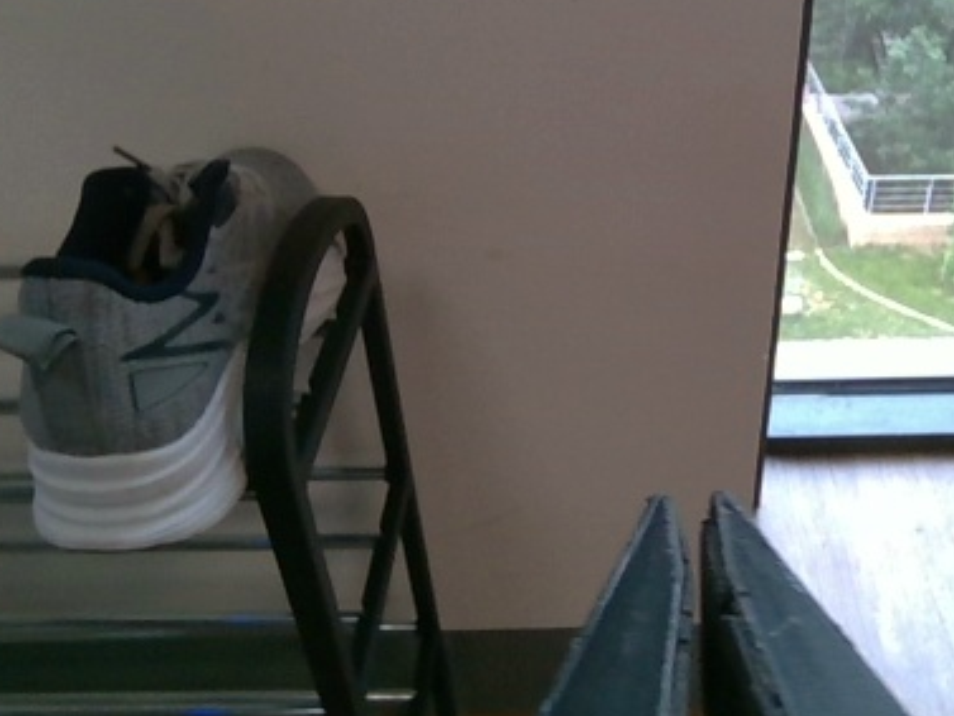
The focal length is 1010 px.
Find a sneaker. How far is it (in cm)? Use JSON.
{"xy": [130, 335], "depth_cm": 35.6}
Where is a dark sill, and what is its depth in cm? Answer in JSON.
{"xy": [932, 413], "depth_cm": 119.0}
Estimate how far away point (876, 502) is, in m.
1.105
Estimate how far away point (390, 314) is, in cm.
63.1
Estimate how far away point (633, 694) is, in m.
0.070
